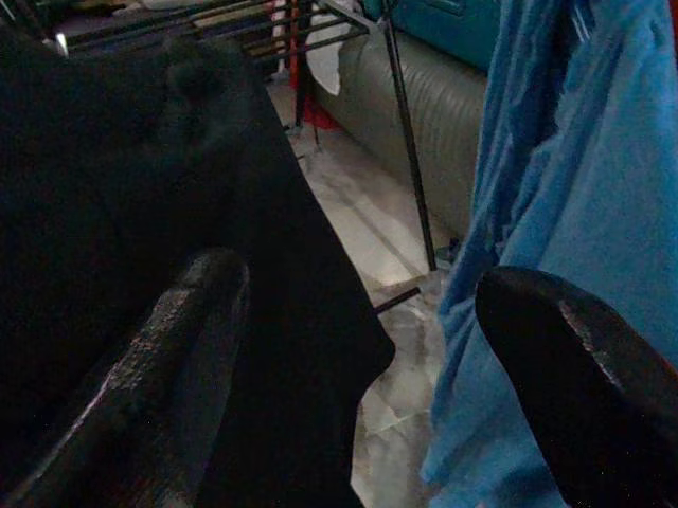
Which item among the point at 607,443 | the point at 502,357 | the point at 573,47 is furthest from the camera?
the point at 573,47

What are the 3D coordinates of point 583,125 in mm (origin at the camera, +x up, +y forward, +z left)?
(69, 230, -128)

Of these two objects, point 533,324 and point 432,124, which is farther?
point 432,124

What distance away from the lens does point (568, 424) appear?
0.07 m

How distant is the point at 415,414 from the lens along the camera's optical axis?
31.65 inches

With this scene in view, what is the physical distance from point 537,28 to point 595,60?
7.3 cm

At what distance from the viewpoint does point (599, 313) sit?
7.2cm

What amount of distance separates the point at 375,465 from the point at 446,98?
0.68 metres

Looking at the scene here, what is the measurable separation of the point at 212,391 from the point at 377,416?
2.561 feet

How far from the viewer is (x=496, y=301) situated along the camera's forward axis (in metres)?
0.10

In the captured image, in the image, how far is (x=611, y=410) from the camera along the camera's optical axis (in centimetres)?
6.1

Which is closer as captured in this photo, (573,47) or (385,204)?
(573,47)

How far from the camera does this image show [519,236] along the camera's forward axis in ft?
0.98

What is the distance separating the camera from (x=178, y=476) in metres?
0.07

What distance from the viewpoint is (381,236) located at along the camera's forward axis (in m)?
1.08

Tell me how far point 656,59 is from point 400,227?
3.018 ft

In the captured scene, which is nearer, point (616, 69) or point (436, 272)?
point (616, 69)

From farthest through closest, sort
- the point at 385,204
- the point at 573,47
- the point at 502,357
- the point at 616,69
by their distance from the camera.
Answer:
the point at 385,204, the point at 573,47, the point at 616,69, the point at 502,357

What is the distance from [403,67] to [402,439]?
737 mm

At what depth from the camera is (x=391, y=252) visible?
3.433ft

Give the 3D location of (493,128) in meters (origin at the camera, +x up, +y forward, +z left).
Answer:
(0.101, 0.345, -0.120)

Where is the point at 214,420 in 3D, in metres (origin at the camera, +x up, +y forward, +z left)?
(-0.032, 0.082, 0.025)
